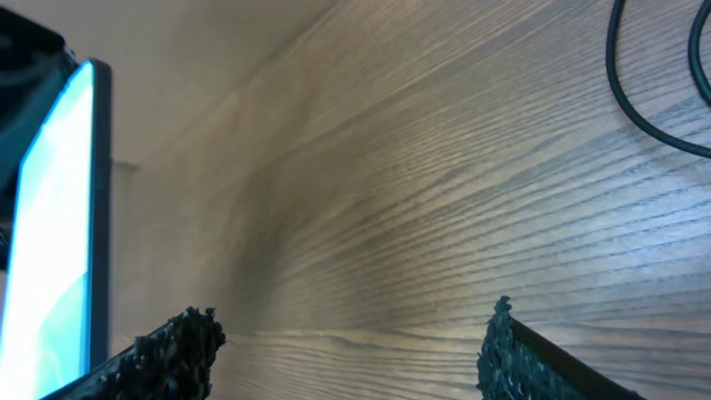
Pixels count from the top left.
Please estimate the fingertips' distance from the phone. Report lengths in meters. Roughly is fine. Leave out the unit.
0.11
